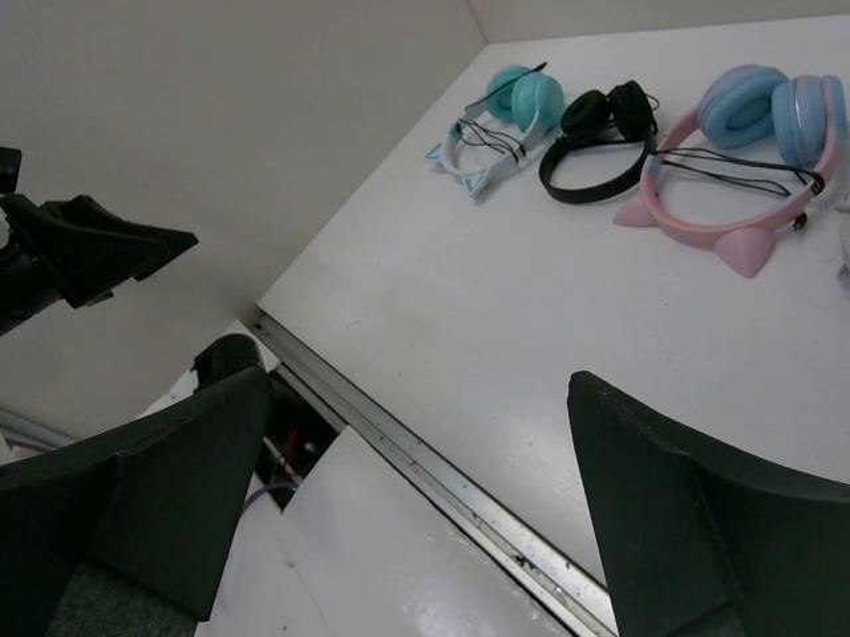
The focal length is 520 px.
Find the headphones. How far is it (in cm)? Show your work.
Position in the image: (523, 96)
Edge pixels: (455, 179), (546, 75)
Apparent size = sqrt((546 - 455)^2 + (179 - 75)^2) = 138 px
Real size ≈ 19.3 cm
Distance = focal length * real size / apparent size = 520 * 19.3 / 138 = 72.7 cm
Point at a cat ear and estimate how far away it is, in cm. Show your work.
Position in the image: (745, 248)
Edge pixels: (731, 266), (758, 228)
Apparent size = sqrt((758 - 731)^2 + (266 - 228)^2) = 47 px
Real size ≈ 4.1 cm
Distance = focal length * real size / apparent size = 520 * 4.1 / 47 = 45.4 cm
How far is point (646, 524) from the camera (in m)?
0.094
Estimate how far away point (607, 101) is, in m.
0.666
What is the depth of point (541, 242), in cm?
65.0
